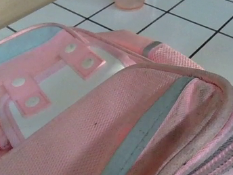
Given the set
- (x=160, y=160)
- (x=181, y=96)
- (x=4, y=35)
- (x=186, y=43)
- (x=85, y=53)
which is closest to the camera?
(x=160, y=160)

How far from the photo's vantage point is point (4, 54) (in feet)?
0.998

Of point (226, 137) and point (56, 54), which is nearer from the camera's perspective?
point (226, 137)

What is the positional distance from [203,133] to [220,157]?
0.038 feet

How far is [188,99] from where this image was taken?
11.5 cm

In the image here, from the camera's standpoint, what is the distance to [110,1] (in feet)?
1.713

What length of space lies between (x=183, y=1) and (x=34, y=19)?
0.272 meters

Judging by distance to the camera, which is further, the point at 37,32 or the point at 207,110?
the point at 37,32

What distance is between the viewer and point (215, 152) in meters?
0.097

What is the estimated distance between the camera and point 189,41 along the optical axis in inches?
16.35

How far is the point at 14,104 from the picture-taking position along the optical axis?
251mm

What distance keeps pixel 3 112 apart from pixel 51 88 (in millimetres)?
47

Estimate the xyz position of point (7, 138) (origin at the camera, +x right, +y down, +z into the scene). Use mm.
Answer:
(-89, 42, 226)

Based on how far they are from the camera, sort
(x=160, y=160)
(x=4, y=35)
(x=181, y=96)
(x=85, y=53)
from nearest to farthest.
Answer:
(x=160, y=160) → (x=181, y=96) → (x=85, y=53) → (x=4, y=35)

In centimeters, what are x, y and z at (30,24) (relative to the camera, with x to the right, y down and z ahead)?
(-14.8, -10.8, 48.8)

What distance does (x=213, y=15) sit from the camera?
46.0 centimetres

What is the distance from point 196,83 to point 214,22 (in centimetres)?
36.3

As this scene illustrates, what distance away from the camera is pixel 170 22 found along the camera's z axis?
45.5 cm

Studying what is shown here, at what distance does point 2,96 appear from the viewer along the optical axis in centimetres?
26.7

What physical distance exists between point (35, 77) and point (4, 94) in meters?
0.032

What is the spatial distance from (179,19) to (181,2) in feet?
0.198

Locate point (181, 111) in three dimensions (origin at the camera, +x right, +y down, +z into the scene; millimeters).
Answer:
(28, 10, 112)

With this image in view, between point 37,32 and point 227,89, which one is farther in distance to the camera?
point 37,32
